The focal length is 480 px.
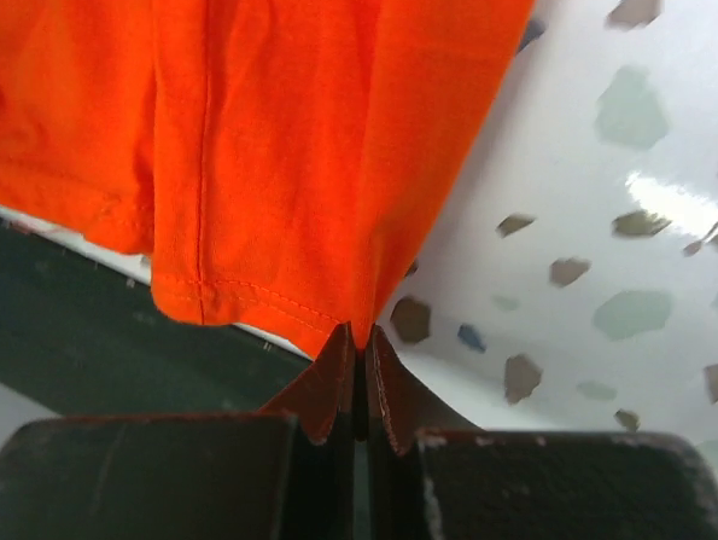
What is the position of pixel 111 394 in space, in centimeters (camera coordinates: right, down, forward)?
(-12.4, 6.2, 23.7)

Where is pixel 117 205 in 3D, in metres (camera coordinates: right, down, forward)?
(-0.087, -0.023, 0.171)

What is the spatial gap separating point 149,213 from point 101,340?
8.6 cm

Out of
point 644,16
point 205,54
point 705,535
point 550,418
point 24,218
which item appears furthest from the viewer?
point 24,218

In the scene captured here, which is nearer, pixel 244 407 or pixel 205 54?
pixel 205 54

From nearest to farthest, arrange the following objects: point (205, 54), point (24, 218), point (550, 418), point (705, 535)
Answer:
point (705, 535) < point (205, 54) < point (550, 418) < point (24, 218)

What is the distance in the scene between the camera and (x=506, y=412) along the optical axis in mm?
164

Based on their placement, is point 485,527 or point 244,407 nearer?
point 485,527

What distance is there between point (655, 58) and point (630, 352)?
0.264 feet

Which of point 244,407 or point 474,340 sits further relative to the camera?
point 244,407

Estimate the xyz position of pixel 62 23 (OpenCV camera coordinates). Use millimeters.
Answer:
(-94, -78, 151)

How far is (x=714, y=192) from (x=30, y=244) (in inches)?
9.91

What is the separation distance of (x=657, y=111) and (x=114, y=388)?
247mm

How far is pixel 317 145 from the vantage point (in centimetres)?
14.0

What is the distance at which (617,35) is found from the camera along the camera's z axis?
0.107 m

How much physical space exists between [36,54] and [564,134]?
17.0 cm

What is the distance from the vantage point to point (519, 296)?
143mm

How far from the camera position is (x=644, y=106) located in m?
0.111

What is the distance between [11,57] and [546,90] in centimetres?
17.5

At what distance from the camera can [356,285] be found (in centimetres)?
14.7

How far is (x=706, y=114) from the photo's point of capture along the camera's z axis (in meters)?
0.108

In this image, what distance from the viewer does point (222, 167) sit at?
0.150 meters

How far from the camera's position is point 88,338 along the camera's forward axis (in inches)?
8.79
